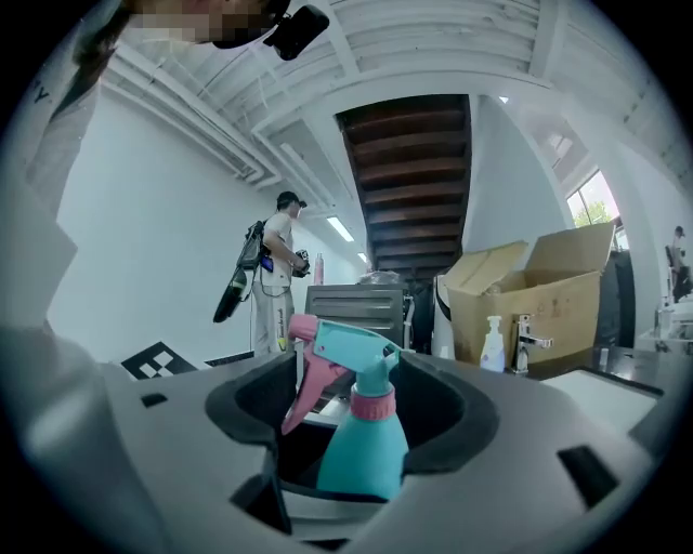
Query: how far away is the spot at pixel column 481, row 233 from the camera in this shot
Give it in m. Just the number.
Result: 1.45
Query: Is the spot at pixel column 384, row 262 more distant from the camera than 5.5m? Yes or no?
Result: no
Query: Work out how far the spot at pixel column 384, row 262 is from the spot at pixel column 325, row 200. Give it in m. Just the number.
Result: 1.31
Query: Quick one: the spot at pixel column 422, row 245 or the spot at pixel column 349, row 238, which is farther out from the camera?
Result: spot at pixel column 349, row 238
